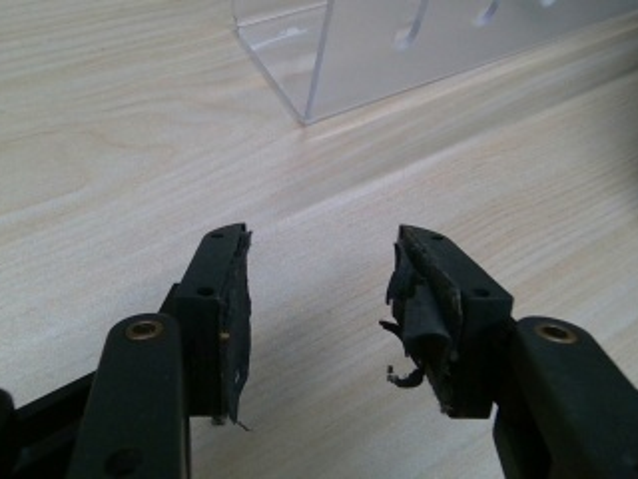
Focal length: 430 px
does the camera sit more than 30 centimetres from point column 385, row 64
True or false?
false

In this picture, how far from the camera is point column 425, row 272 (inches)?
4 inches

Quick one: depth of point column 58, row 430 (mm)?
60 millimetres

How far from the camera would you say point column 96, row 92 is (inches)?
7 inches

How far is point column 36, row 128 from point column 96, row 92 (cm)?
3 centimetres

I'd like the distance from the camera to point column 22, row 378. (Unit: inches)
4 inches

